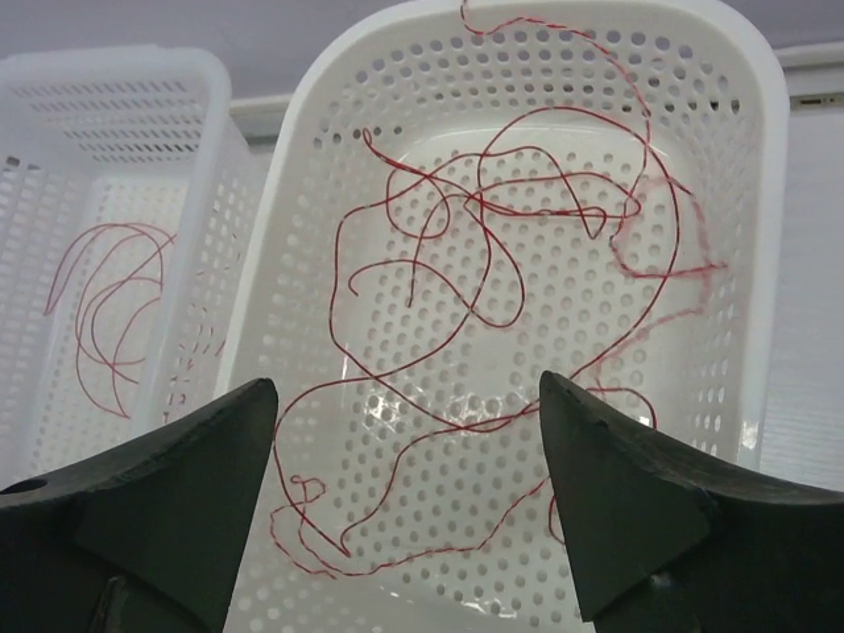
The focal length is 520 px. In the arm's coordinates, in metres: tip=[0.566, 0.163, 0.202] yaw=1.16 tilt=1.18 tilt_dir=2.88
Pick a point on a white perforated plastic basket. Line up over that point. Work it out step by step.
White perforated plastic basket: at (431, 89)
Where the gripper would land: (514, 426)
Gap right in the picture ≈ -0.028 m
Gap up in the picture ≈ 0.195 m
Picture right, in the arm's axes = (cos(yaw), sin(yaw)) = (cos(1.16), sin(1.16)) = (0.399, 0.917)
Picture up, in the arm's axes = (-sin(yaw), cos(yaw)) = (-0.917, 0.399)
Move = gap right · picture right + gap up · picture up = -0.028 · (0.399, 0.917) + 0.195 · (-0.917, 0.399) = (-0.190, 0.052) m
New position = tip + move = (0.566, 0.163) + (-0.190, 0.052) = (0.376, 0.215) m
Distance to move = √((-0.190)² + 0.052²) = 0.197 m
Already lined up (within 0.02 m)? 0.197 ≥ 0.02, so no
